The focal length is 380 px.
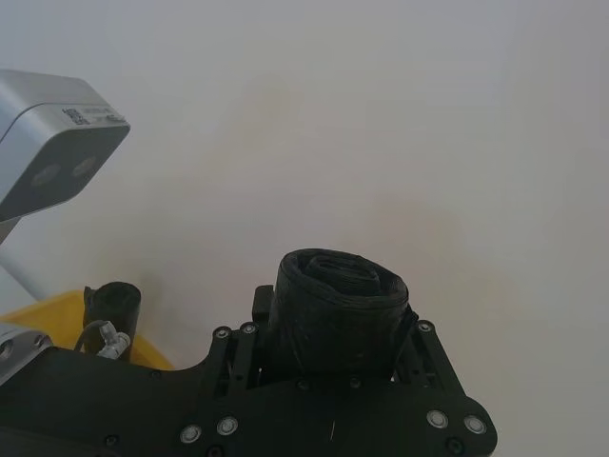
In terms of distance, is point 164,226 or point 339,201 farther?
point 164,226

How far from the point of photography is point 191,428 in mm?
100

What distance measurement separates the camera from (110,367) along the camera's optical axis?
0.159 m

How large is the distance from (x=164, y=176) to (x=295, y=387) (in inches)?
11.25

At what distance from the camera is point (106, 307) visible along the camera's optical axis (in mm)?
327

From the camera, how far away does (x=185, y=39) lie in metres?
0.298

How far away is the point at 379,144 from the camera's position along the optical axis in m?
0.244

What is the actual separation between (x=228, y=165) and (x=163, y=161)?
0.256 feet

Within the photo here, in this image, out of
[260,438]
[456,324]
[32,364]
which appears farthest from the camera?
[456,324]

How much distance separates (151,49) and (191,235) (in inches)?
6.53

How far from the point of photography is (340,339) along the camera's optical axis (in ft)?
0.399

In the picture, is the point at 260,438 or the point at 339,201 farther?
the point at 339,201

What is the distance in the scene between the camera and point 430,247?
0.803 feet

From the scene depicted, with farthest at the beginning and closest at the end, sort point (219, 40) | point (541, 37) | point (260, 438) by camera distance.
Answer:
point (219, 40) → point (541, 37) → point (260, 438)

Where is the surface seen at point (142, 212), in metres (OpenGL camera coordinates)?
(-0.167, 0.016, -0.380)

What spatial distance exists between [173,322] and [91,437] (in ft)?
0.925

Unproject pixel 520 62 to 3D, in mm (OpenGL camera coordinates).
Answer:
(114, 88, -196)

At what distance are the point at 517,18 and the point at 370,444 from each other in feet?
0.696

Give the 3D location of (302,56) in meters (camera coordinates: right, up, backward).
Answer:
(-0.003, 0.117, -0.254)

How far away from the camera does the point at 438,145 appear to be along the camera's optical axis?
0.744 ft

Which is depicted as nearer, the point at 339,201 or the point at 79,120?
the point at 79,120

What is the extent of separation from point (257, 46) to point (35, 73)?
18.7 centimetres

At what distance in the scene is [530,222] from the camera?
0.697 feet
